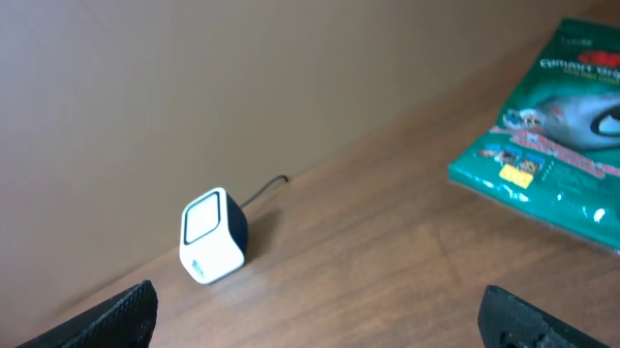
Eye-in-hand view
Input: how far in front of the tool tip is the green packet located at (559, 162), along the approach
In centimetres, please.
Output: Estimated 17.7 cm.
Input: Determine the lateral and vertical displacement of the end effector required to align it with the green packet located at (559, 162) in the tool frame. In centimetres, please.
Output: You'd move 19.2 cm to the right and 2.8 cm down.
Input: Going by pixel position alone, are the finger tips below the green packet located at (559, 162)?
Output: Yes.
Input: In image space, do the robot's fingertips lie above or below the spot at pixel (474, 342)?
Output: In the 2D image, the robot's fingertips are above the spot at pixel (474, 342).
